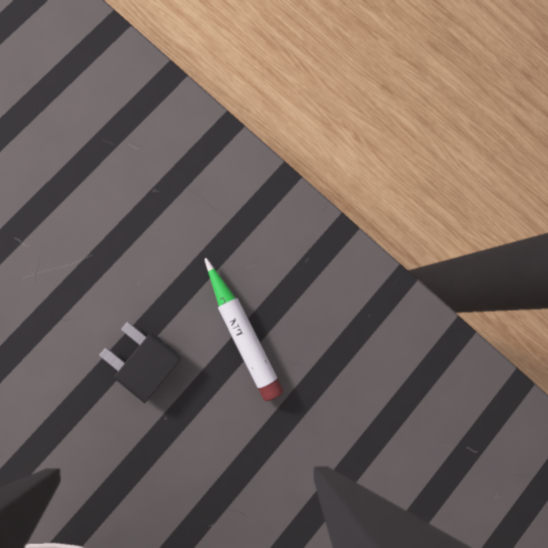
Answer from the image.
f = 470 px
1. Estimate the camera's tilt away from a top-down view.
Approximately 10 degrees.
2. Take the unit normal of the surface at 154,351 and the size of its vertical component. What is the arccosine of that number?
Approximately 0 degrees.
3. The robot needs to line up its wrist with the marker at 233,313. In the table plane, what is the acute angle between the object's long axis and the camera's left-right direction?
Approximately 63 degrees.
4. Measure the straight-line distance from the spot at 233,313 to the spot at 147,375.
Approximately 7.0 cm.
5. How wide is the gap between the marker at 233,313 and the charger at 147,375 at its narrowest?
Approximately 3.6 cm.
